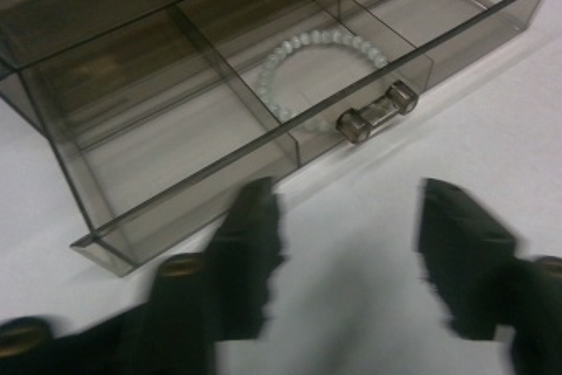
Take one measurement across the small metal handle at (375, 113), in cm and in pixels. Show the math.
Actual size ≈ 3.4 cm
Endpoints: (342, 134), (412, 90)
Apparent size = sqrt((412 - 342)^2 + (134 - 90)^2) = 83 px
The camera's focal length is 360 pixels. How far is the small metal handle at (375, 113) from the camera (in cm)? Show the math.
Distance = focal length * actual size / apparent size = 360 * 3.4 / 83 = 14.7 cm
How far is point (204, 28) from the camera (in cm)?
19.8
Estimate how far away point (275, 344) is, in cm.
11.7
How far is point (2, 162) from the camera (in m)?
0.16
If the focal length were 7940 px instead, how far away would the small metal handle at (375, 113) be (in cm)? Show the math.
Distance = focal length * actual size / apparent size = 7940 * 3.4 / 83 = 325.3 cm
